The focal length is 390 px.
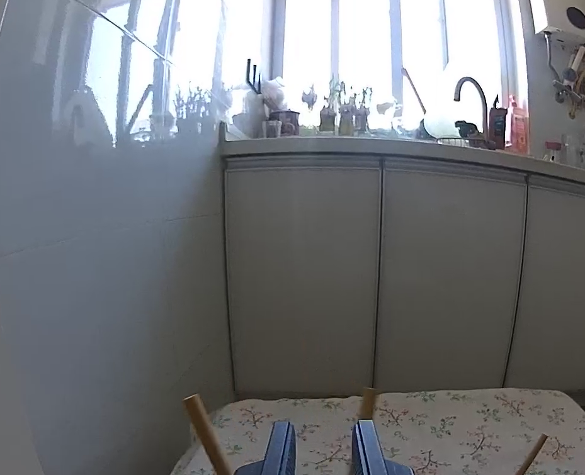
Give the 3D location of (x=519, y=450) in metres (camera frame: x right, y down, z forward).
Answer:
(0.299, 0.265, 0.387)

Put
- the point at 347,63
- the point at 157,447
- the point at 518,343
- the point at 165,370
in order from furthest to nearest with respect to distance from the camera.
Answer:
the point at 347,63, the point at 518,343, the point at 165,370, the point at 157,447

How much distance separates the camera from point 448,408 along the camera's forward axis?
1.643 feet

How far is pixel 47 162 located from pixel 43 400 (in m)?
0.25

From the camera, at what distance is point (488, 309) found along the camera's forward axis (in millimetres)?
950

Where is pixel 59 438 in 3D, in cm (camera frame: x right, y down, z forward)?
(-26.7, 20.1, 33.2)

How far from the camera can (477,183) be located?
92.9 centimetres

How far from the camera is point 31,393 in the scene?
305mm

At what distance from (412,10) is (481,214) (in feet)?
3.94

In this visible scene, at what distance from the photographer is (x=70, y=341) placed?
0.39 meters

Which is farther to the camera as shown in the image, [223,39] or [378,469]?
[223,39]

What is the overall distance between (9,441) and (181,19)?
762 mm

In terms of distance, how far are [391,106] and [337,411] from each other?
4.384 feet

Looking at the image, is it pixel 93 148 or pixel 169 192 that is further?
pixel 169 192

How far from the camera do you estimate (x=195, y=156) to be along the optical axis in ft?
2.66

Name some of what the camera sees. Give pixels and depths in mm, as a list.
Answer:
- floral tablecloth (512, 458): 375 mm
- glossy white wall (103, 269): 471 mm
- faucet (485, 106): 1280 mm

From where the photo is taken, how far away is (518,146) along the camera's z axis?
144.2cm

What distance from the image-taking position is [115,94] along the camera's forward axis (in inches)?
19.12
